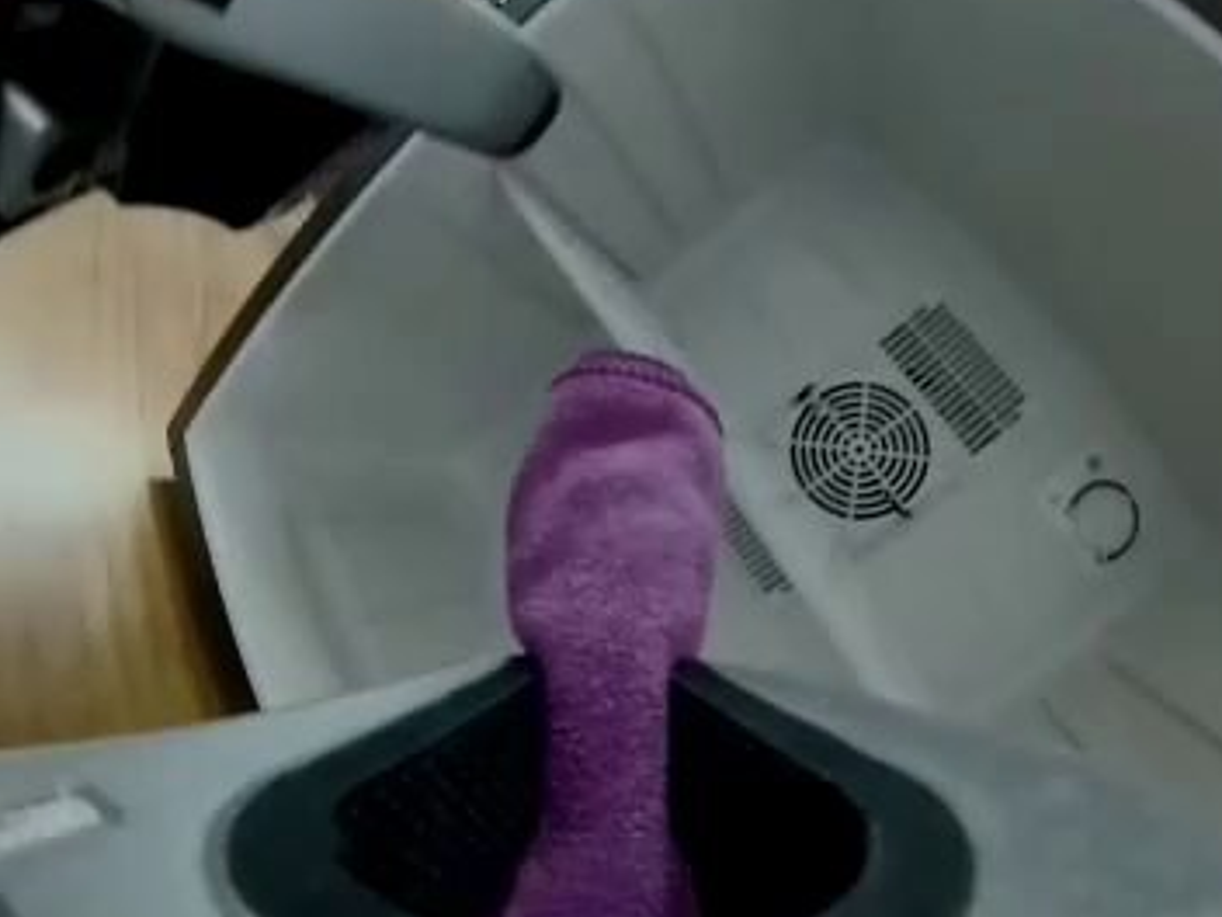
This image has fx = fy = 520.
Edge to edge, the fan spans 3.3 in.
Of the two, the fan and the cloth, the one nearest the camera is the cloth.
